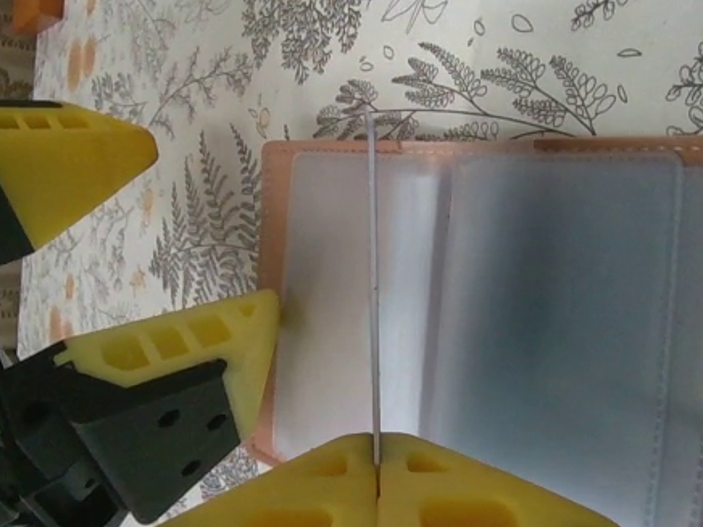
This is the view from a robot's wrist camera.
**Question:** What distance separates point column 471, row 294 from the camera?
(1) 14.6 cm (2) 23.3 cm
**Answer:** (1) 14.6 cm

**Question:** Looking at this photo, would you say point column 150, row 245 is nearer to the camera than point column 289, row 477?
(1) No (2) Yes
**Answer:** (1) No

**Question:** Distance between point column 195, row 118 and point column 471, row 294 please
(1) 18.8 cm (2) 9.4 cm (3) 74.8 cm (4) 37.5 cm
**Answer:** (1) 18.8 cm

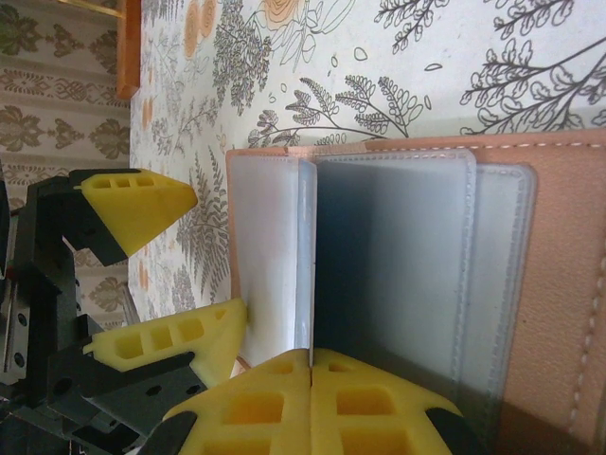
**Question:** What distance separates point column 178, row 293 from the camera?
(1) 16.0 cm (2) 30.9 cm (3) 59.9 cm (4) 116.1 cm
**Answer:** (2) 30.9 cm

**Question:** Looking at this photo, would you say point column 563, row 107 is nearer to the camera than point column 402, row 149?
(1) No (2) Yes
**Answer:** (2) Yes

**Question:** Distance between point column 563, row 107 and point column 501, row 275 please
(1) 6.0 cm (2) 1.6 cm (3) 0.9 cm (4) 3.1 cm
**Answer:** (4) 3.1 cm

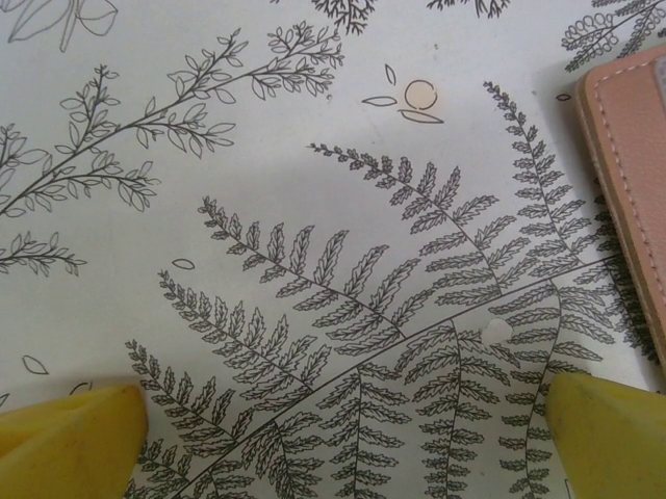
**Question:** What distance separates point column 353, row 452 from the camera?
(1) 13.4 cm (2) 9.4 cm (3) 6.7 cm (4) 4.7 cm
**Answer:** (2) 9.4 cm

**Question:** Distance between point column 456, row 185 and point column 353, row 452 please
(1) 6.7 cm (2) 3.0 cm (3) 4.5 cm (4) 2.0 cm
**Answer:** (1) 6.7 cm

